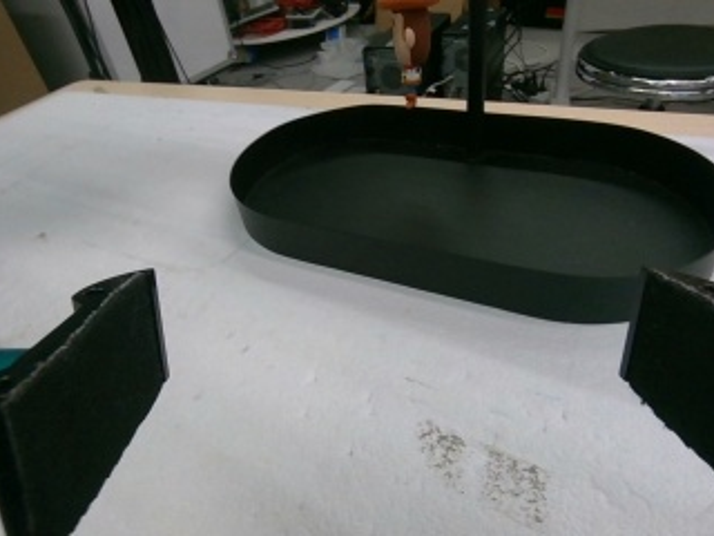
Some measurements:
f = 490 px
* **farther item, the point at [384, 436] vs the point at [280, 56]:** The point at [280, 56].
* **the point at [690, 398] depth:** 7 cm.
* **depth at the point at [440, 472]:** 18 cm.
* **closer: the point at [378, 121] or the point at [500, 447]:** The point at [500, 447].
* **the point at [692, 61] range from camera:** 89 cm.
